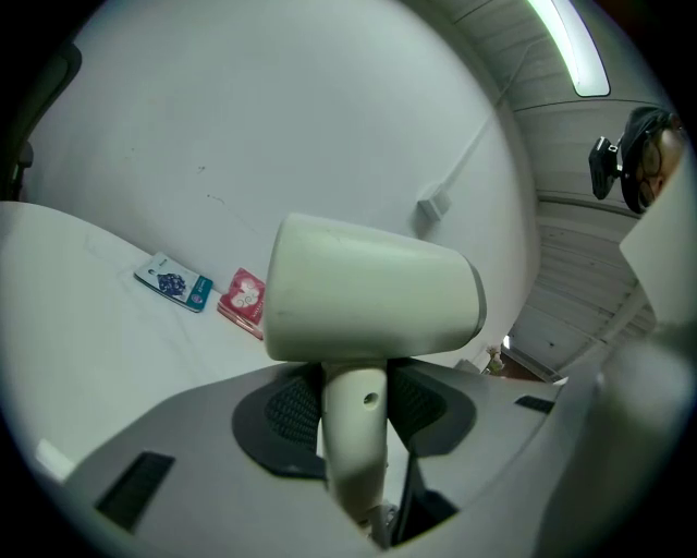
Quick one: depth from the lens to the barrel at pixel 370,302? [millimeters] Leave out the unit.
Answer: 63
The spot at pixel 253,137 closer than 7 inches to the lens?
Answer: No.
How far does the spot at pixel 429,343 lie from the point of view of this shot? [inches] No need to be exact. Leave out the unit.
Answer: 3
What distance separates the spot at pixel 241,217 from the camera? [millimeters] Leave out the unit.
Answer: 318
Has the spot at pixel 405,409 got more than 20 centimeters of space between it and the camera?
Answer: No.
